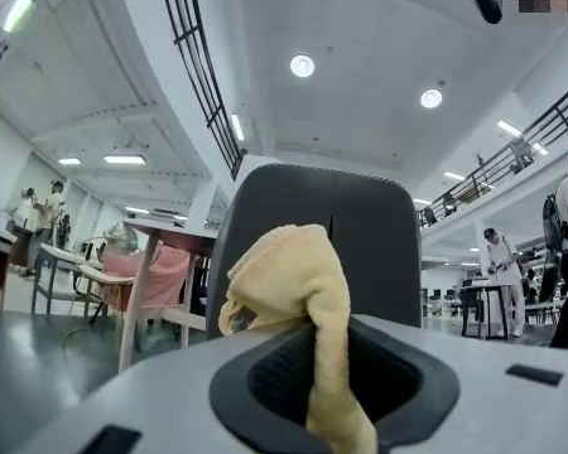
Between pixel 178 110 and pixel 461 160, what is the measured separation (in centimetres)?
819.9

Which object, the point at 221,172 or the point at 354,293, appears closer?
the point at 354,293

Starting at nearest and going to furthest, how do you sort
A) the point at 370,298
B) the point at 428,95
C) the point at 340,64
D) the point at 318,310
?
1. the point at 318,310
2. the point at 370,298
3. the point at 428,95
4. the point at 340,64

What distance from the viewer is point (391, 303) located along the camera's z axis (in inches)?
11.18

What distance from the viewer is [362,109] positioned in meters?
5.007

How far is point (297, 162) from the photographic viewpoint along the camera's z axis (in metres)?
8.217

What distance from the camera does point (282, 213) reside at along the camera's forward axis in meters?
0.322

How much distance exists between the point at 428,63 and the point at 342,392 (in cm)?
602.3

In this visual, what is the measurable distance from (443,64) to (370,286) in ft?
19.582

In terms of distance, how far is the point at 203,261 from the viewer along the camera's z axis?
2.607 metres

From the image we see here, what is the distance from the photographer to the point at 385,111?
479.5 centimetres

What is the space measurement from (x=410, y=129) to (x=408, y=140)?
559 millimetres

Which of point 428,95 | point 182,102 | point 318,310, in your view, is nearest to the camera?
point 318,310

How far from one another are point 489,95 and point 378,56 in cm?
325.4

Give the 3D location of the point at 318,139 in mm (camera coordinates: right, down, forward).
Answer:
(1208, -3329, 6732)

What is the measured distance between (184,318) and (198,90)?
11.110 ft

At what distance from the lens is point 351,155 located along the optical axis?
7135 millimetres

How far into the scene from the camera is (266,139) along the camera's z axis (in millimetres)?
6405

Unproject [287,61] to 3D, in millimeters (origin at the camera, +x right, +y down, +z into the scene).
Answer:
(-135, -4301, 4090)

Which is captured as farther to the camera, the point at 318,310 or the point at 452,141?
the point at 452,141

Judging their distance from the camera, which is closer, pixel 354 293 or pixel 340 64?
pixel 354 293

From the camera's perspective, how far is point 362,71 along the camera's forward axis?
3.848m

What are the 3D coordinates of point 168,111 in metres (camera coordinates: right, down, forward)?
(-1.528, -1.429, 2.135)
